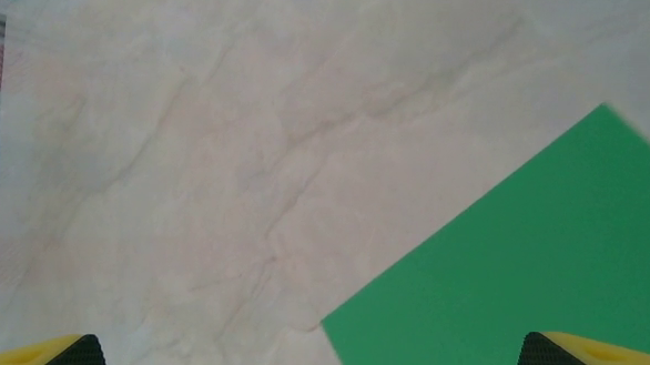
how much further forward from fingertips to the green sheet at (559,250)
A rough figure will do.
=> Around 0.09 meters.
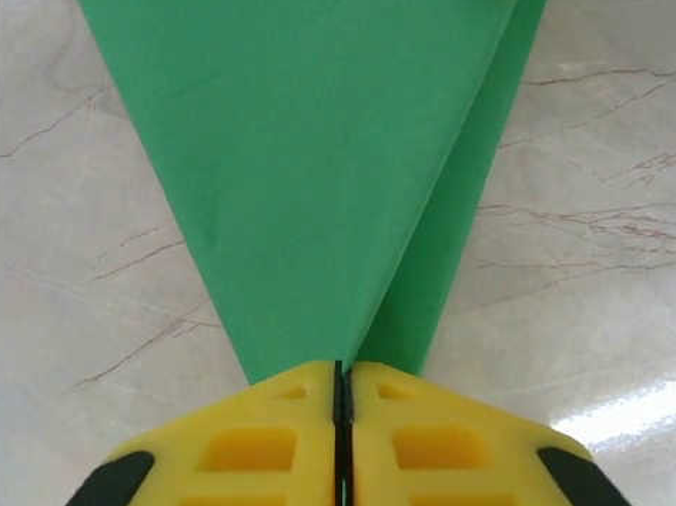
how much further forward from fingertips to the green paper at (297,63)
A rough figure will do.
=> Around 0.04 meters.
